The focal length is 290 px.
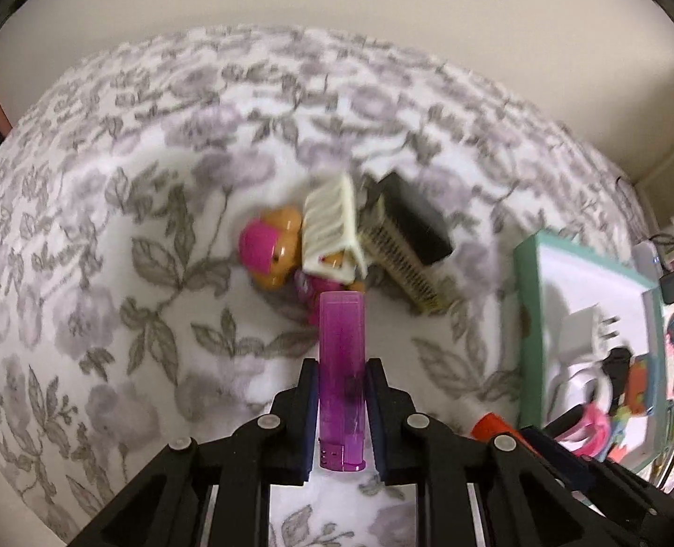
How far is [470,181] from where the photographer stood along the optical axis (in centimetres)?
24.1

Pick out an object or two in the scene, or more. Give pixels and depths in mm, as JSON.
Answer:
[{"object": "flower-printed bedspread", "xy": [105, 262], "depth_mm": 172}, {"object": "translucent purple plastic lighter", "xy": [342, 375], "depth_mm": 114}, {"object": "black-and-gold box", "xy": [410, 239], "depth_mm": 165}]

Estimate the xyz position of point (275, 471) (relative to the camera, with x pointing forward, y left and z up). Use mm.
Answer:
(62, 17, -52)

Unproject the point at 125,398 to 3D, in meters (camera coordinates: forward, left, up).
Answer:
(0.140, 0.142, -0.080)

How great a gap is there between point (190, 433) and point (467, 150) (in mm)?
340

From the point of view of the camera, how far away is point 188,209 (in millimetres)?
196

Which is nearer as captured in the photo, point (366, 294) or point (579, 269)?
point (366, 294)

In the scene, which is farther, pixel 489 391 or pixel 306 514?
pixel 489 391

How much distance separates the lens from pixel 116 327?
15.7cm

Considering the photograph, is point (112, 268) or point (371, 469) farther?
point (112, 268)

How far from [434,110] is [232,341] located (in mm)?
310

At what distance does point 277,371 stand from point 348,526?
0.374 feet

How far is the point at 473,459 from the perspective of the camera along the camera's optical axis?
0.198 feet

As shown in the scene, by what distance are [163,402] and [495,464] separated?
18.0 cm

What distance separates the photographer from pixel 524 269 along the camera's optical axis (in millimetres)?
202

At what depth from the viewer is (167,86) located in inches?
10.14

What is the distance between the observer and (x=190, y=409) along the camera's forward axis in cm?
14.7

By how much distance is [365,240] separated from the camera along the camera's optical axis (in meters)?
0.157
